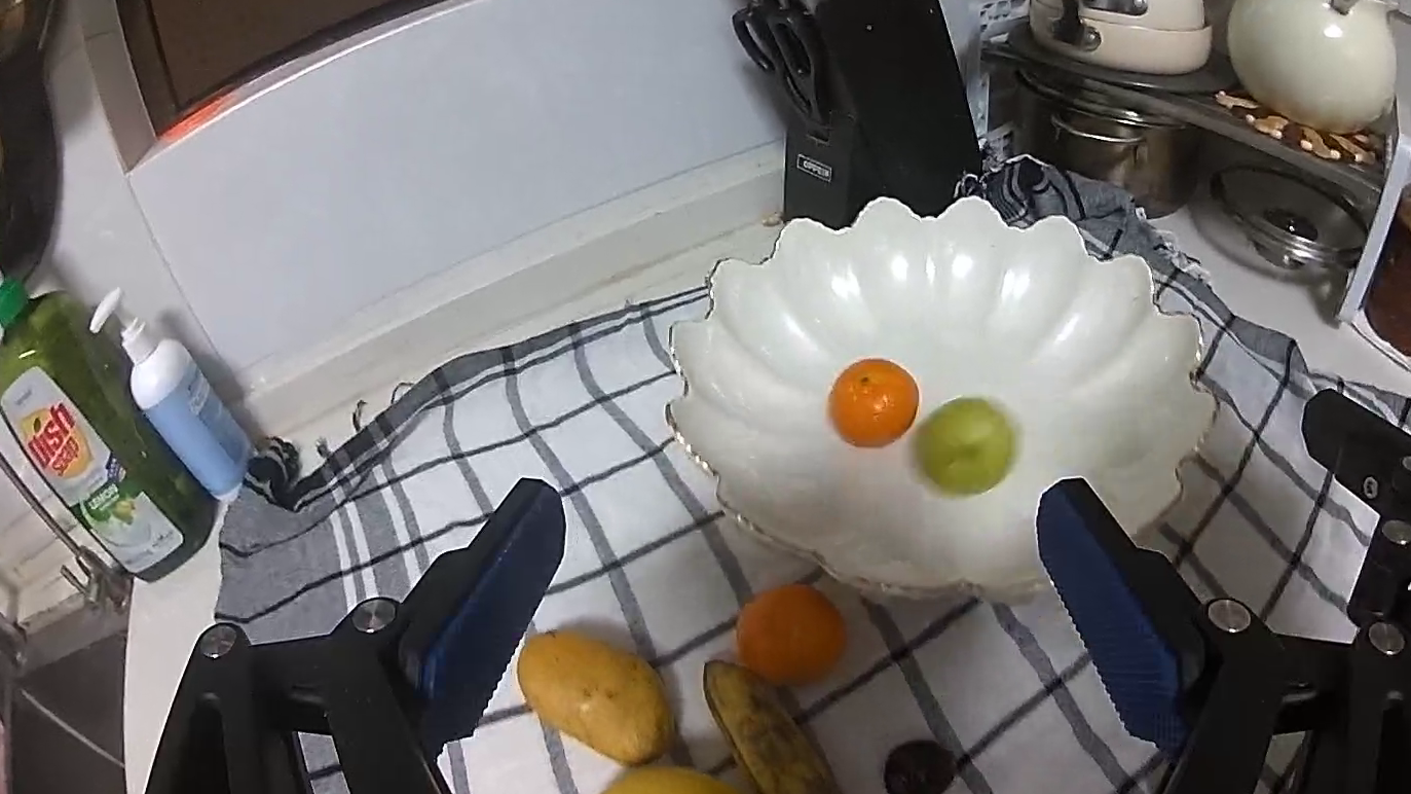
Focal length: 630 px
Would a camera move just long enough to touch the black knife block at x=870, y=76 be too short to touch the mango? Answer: no
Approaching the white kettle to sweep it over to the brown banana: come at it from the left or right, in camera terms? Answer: right
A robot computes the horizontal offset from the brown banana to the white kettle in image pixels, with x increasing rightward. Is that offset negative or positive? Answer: positive
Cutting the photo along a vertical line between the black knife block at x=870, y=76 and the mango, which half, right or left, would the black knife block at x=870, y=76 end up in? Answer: right
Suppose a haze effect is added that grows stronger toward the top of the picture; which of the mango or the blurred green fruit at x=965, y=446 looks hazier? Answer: the blurred green fruit
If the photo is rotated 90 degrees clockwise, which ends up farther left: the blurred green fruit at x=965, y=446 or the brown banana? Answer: the brown banana
